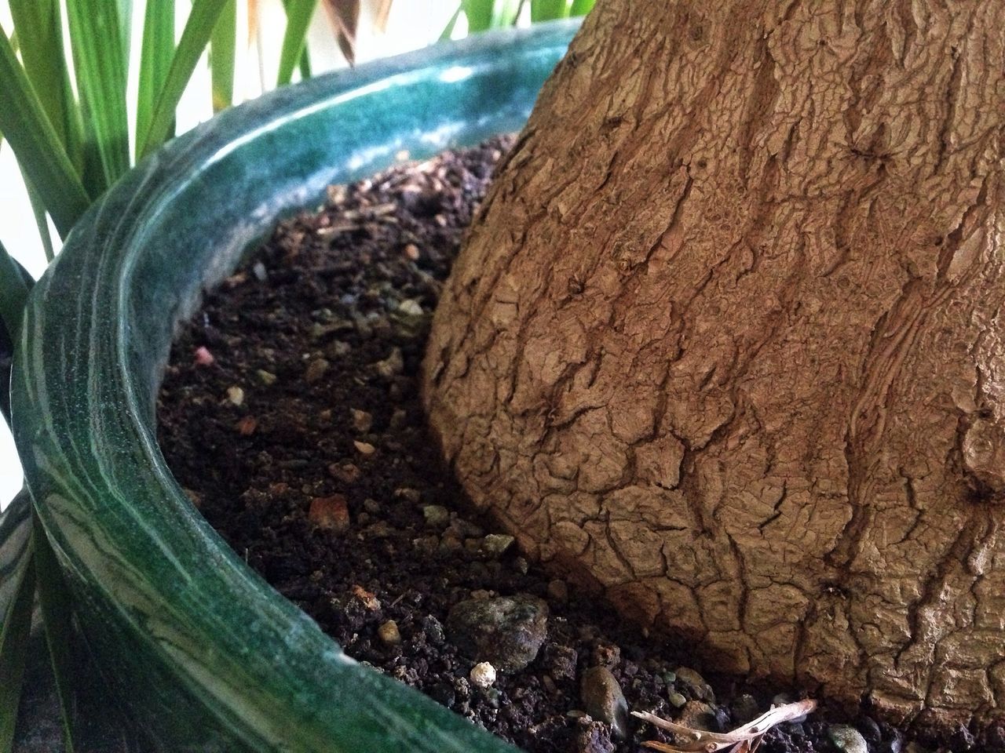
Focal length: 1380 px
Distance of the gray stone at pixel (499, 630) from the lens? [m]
Close to 0.410 m.

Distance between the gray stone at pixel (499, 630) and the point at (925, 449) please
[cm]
The distance is about 13.3 cm.

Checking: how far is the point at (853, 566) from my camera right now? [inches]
Estimated at 15.6 in.

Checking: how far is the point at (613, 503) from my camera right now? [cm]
Somewhere near 41.8 cm.

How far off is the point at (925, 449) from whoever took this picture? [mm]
Close to 380 mm.

